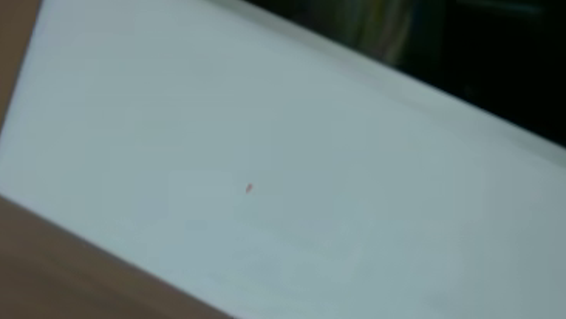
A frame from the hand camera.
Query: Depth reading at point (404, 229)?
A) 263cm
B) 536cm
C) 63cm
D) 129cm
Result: C
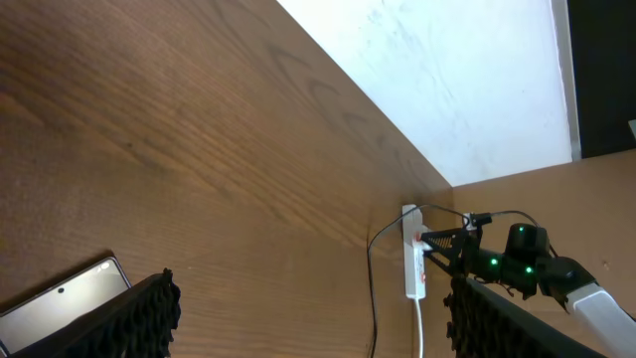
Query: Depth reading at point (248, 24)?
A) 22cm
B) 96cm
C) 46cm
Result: C
